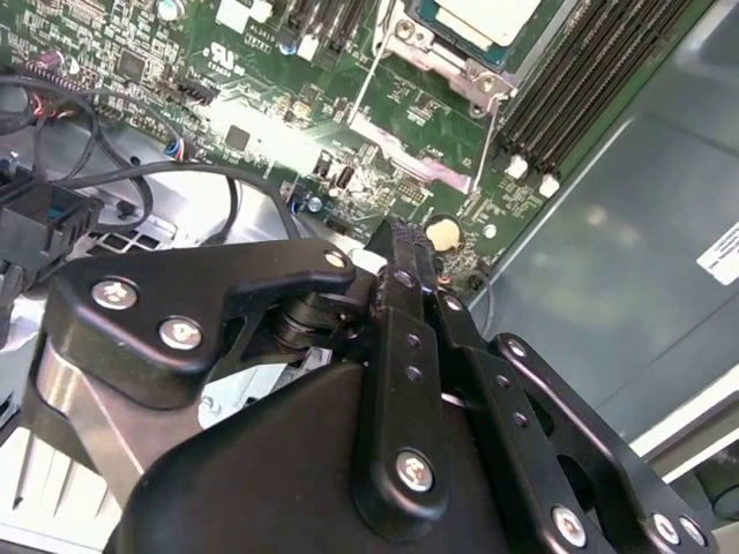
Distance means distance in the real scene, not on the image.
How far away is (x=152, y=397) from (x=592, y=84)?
0.235 m

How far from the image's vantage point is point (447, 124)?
0.233 m

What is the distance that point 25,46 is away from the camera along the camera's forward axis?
0.217 metres

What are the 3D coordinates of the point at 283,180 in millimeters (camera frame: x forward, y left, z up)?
(251, 46, 52)

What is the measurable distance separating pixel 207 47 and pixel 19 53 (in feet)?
0.303

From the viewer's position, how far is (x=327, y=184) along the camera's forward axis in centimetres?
25.2

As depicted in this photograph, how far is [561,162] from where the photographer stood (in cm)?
23.8

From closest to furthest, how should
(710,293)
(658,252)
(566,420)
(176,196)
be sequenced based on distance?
1. (566,420)
2. (710,293)
3. (658,252)
4. (176,196)

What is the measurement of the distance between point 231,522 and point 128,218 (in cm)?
27.1

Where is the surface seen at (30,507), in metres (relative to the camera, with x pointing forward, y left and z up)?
(0.481, 0.357, -0.247)

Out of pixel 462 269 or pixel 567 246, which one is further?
pixel 462 269

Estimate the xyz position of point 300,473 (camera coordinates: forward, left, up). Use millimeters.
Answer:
(61, 9, -27)

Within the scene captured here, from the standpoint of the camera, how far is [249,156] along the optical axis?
244 mm

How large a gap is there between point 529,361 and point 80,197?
8.08 inches

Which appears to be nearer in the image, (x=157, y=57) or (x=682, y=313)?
(x=682, y=313)

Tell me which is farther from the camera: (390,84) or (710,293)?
(390,84)

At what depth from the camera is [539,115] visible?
22.6 cm

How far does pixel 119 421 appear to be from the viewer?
6.4cm

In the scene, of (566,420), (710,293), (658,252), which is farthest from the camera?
(658,252)

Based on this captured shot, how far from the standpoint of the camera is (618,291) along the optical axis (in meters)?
0.182

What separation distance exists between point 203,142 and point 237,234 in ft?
0.206

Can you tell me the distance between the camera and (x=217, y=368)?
0.093 m

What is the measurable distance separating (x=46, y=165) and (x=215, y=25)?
0.422 ft
